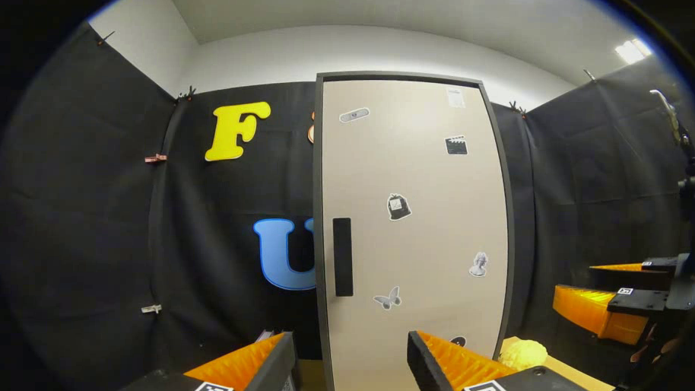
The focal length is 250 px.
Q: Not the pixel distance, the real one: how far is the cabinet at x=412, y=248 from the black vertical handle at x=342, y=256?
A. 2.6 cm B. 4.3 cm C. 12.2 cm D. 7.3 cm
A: C.
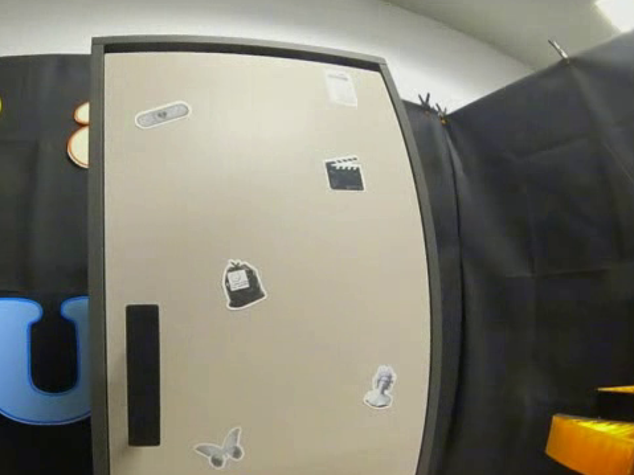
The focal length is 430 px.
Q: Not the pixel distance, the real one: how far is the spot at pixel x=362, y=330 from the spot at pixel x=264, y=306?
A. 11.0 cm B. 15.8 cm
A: A.
